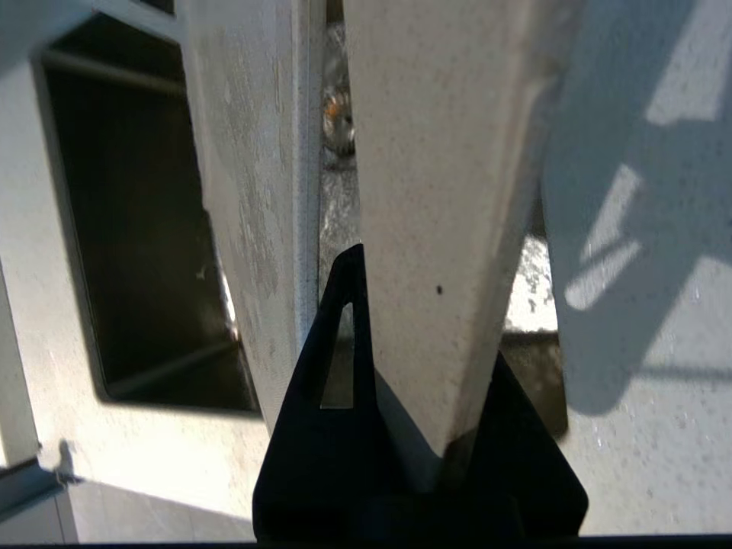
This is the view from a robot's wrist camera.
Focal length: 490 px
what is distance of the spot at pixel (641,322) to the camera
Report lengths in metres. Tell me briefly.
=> The camera is separated from the spot at pixel (641,322) by 0.273 m.
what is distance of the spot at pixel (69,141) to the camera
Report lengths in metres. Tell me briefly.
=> The camera is separated from the spot at pixel (69,141) by 0.541 m.
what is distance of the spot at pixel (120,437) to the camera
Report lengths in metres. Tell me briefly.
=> The camera is separated from the spot at pixel (120,437) by 0.527 m.
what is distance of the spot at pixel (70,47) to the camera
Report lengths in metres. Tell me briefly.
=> The camera is separated from the spot at pixel (70,47) by 0.527 m.
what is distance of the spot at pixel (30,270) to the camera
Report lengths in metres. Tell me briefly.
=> The camera is separated from the spot at pixel (30,270) by 0.577 m.
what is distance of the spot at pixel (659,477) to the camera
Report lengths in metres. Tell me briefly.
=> The camera is separated from the spot at pixel (659,477) by 0.277 m.
